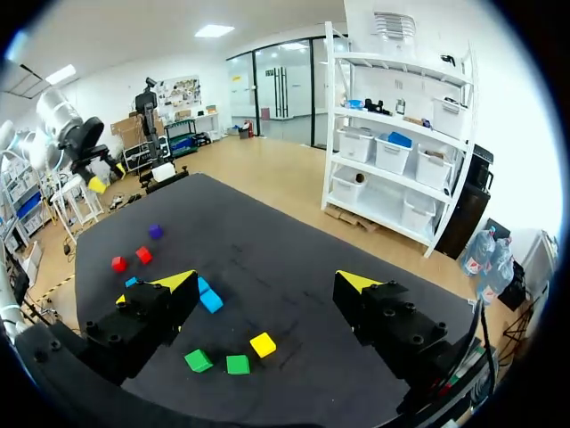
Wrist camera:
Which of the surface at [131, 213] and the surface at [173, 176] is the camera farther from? surface at [173, 176]
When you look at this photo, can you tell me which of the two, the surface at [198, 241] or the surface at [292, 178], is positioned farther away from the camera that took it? surface at [292, 178]
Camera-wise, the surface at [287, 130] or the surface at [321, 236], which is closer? surface at [321, 236]
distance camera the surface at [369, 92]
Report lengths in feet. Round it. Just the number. 4
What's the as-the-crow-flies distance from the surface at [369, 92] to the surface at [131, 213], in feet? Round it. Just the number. 6
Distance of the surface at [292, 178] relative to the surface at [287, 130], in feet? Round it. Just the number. 6
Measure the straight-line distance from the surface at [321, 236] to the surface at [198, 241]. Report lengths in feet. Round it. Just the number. 1
